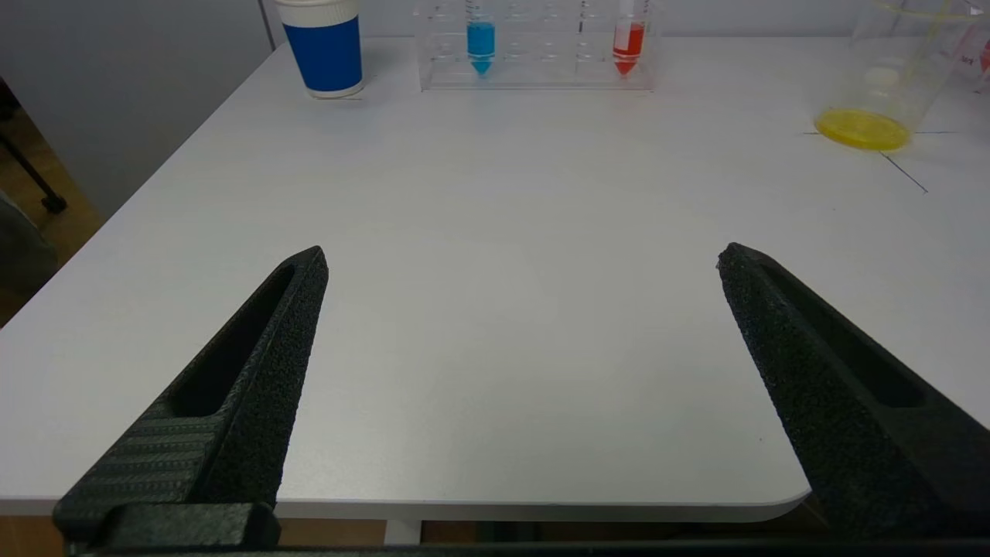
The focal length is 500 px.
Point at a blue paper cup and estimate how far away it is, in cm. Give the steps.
Location: (325, 78)
Opposite edges: (292, 49), (360, 45)
Span in the image = sqrt((360 - 292)^2 + (49 - 45)^2) = 68 px
Actual span ≈ 6.4 cm
Depth = focal length * actual span / span in the image = 500 * 6.4 / 68 = 47.1 cm
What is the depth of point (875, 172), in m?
0.396
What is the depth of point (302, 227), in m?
0.350
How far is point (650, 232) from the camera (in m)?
0.341
